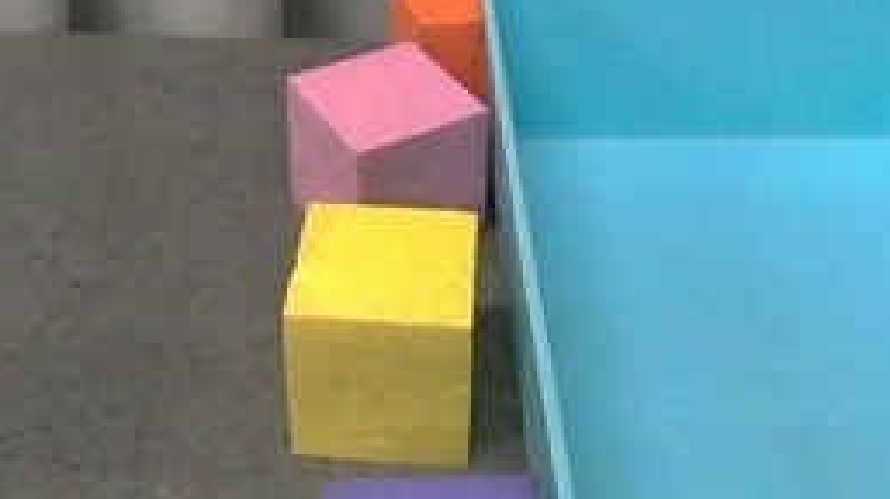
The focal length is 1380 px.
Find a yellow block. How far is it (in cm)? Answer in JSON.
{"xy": [375, 324], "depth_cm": 42.9}
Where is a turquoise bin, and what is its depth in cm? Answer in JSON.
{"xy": [829, 185], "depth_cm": 59.6}
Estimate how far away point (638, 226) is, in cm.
57.1
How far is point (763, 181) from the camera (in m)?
0.599
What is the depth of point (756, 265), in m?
0.548
